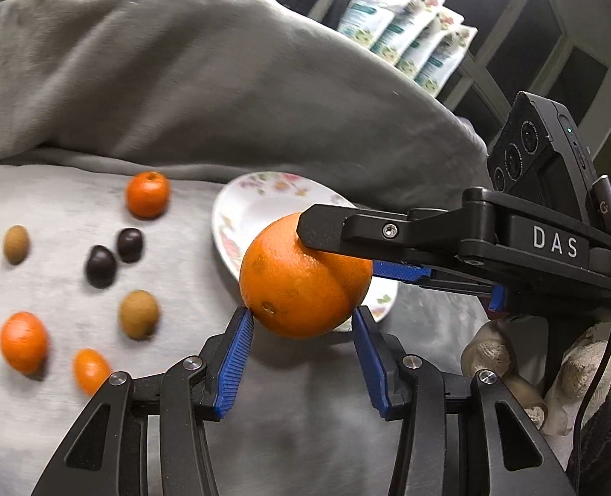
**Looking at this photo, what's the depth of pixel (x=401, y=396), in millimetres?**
65 millimetres

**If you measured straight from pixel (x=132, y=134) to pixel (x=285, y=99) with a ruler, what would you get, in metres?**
0.158 metres

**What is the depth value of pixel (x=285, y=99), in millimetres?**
222 millimetres

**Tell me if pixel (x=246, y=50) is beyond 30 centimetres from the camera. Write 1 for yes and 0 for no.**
0

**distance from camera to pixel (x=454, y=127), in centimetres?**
31.2 centimetres

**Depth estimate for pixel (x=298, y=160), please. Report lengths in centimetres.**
30.0 centimetres

